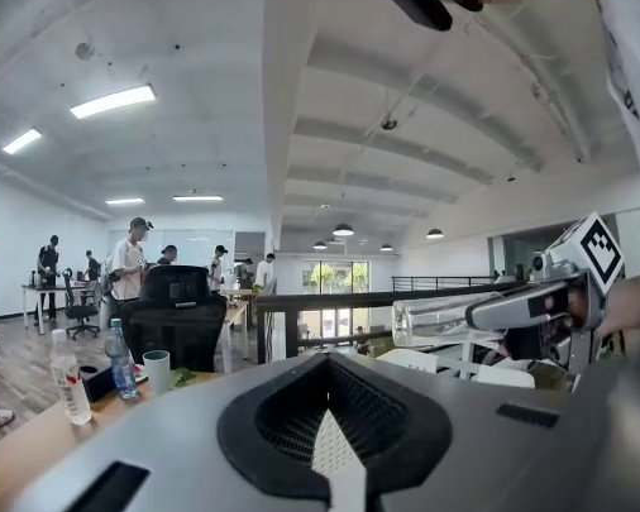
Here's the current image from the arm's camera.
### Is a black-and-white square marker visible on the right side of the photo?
Yes, it is.

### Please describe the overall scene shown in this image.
The image shows a wide-angle view of a bright, white-walled indoor workspace in which several people are standing near tables. A wooden table holding bottles and a cup is in the left foreground, with an office chair behind it, while dark gripper hardware occupies the bottom of the frame. On the right, a dark railing borders an open area beneath a high ceiling with hanging lamps.

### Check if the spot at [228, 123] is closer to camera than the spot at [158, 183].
yep

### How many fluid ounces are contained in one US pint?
One US pint contains 16 US fluid ounces.

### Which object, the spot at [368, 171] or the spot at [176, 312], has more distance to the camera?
the spot at [368, 171]

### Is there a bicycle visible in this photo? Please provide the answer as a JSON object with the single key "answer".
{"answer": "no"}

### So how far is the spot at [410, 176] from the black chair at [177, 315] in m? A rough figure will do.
roughly 5.4m

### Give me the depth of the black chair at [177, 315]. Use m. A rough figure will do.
roughly 0.7m

